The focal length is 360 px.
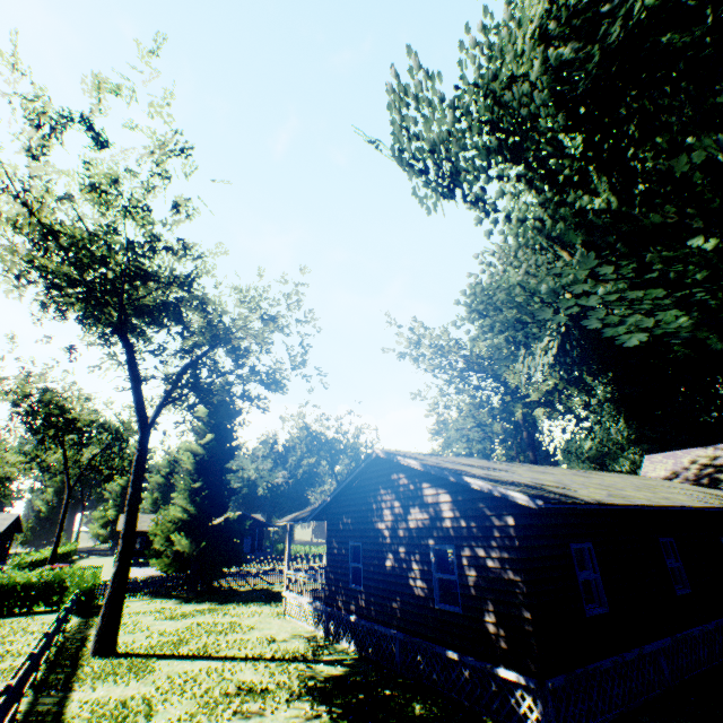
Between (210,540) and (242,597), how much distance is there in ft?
14.6

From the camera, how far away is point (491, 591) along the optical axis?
8.85m

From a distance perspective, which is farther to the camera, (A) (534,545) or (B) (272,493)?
(B) (272,493)

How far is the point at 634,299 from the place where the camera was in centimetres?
1227

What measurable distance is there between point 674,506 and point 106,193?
73.6 feet

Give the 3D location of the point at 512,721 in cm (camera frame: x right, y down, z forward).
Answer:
(330, 786, 790)

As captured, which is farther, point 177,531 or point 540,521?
point 177,531

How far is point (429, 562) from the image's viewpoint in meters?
10.8

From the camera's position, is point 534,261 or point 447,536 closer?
point 447,536

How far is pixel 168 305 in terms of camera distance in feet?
48.2

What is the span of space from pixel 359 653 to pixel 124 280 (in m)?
17.4

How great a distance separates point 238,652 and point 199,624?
544 centimetres

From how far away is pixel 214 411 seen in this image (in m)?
18.5

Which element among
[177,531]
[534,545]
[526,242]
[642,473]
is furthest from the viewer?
[642,473]

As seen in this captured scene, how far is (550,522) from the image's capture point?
943 centimetres

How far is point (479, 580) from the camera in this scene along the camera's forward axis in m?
9.21

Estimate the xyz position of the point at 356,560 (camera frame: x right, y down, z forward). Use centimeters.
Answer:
(-23, 914, 1656)

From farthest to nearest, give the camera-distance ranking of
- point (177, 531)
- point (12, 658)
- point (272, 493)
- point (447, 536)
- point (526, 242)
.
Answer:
point (272, 493) → point (177, 531) → point (12, 658) → point (526, 242) → point (447, 536)

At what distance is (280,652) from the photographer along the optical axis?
517 inches

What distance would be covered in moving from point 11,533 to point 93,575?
41037 millimetres

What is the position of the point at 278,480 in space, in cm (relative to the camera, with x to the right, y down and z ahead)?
(-1604, 2302, 6981)

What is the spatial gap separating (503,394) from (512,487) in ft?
81.5

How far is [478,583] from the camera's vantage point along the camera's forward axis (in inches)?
363
